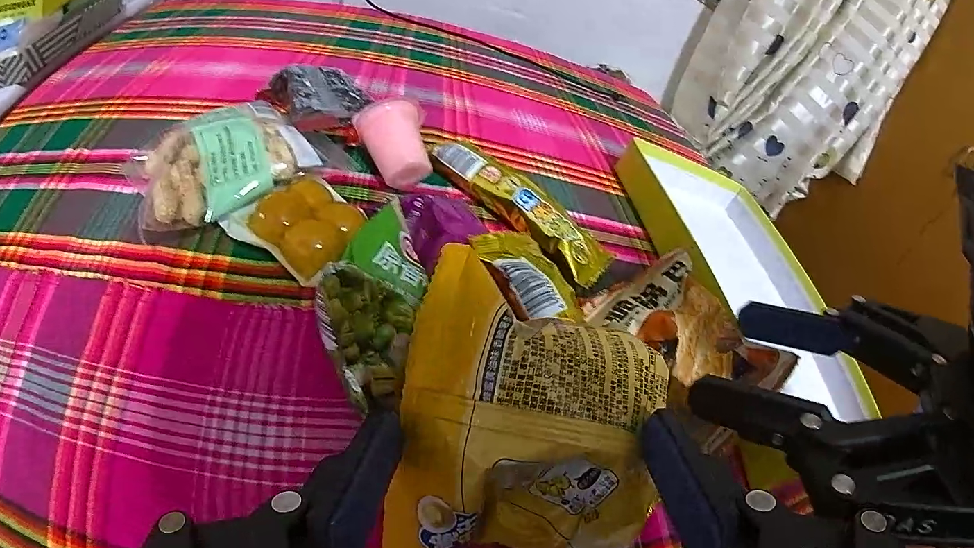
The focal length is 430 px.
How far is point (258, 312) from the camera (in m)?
0.149
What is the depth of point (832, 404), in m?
0.268
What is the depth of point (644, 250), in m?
0.285
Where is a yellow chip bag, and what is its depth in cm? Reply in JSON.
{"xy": [522, 415], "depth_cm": 10.7}
